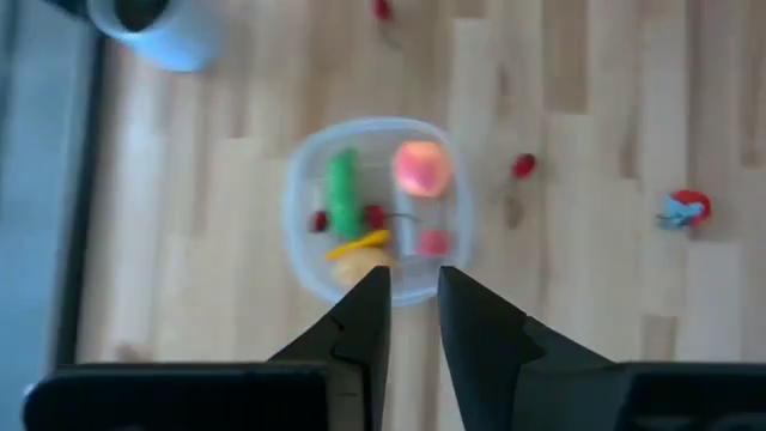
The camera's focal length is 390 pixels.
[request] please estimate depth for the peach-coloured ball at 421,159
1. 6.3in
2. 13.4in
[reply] 2.
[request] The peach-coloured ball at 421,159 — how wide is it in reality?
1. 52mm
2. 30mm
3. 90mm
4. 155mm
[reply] 1.
